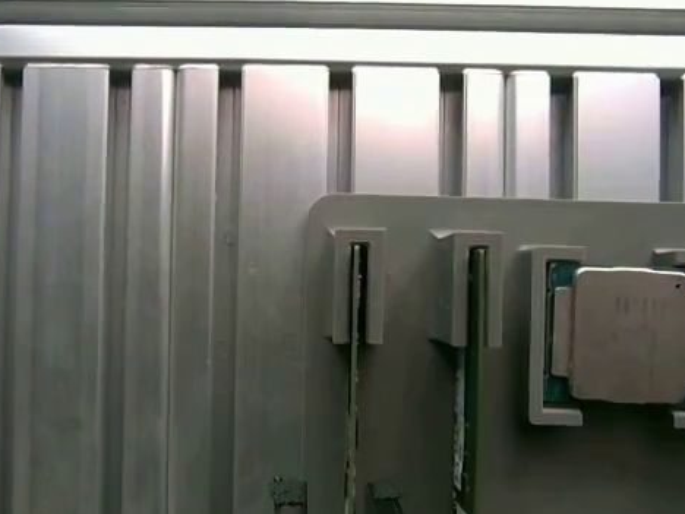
- sensor-to-pixel (413, 325) distance: 20 cm
- Euclidean pixel (518, 173)–pixel (148, 470): 17 cm
- pixel (517, 494) range from camera: 20 cm
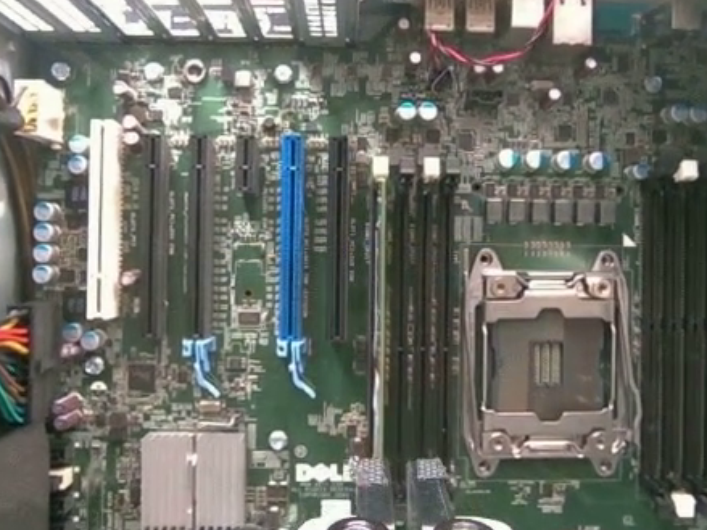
- sensor-to-pixel (393, 136) distance: 29 cm
- Euclidean pixel (625, 456)–pixel (393, 136): 18 cm
- pixel (68, 347) range from camera: 28 cm
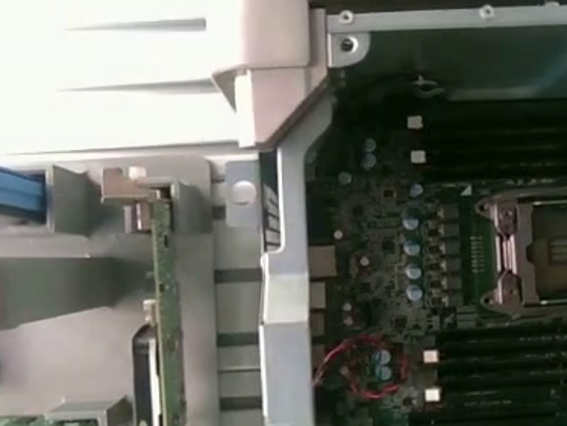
- sensor-to-pixel (161, 243) distance: 31 cm
- Euclidean pixel (169, 263)–pixel (70, 6): 19 cm
- pixel (529, 106) range from camera: 35 cm
